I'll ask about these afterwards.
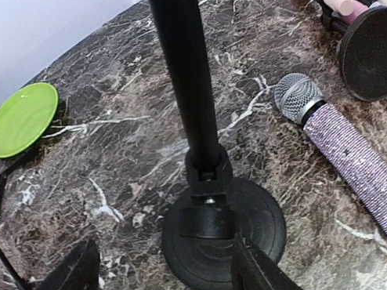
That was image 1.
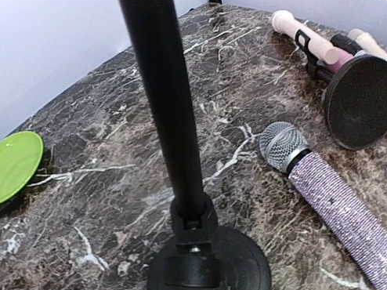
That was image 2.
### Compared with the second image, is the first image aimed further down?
yes

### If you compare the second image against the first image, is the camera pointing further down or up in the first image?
down

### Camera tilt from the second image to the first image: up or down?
down

